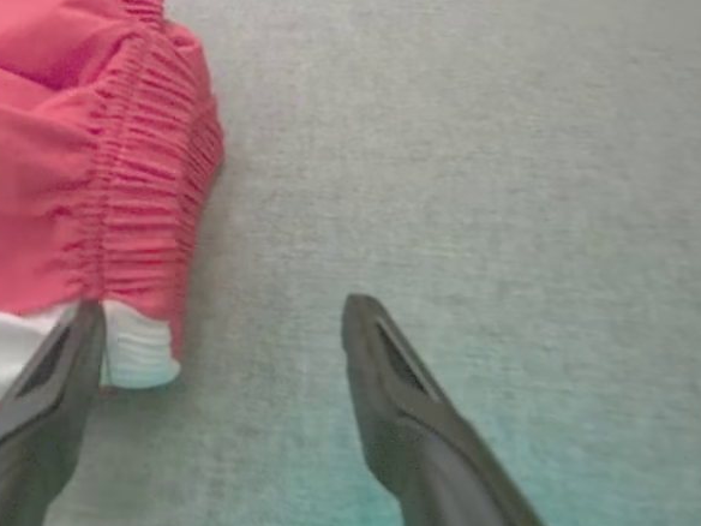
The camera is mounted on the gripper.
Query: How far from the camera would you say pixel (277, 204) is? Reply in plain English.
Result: The depth is 16.5 cm.
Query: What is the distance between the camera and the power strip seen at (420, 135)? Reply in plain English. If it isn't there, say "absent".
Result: absent
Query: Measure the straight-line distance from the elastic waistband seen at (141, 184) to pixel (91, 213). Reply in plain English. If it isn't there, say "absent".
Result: roughly 1.2 cm
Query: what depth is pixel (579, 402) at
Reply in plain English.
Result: Pixel (579, 402) sits about 13.6 cm away.
